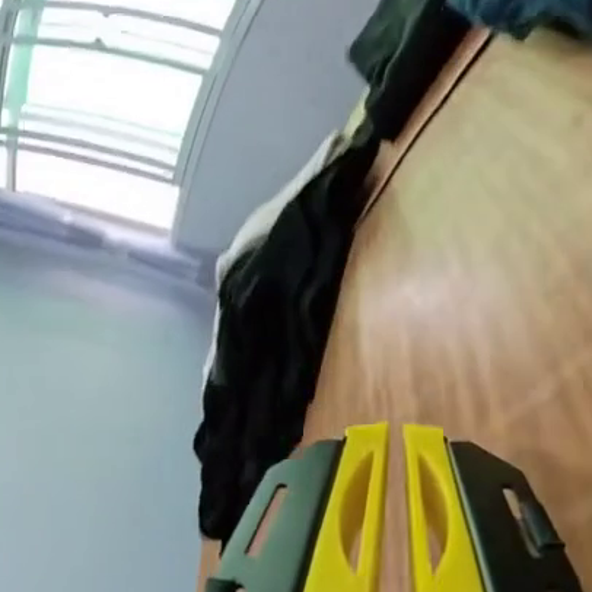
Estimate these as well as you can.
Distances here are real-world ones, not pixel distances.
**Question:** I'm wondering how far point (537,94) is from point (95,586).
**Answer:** 2.61m

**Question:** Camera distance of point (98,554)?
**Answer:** 1.88m

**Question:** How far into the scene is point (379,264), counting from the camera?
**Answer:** 0.66m

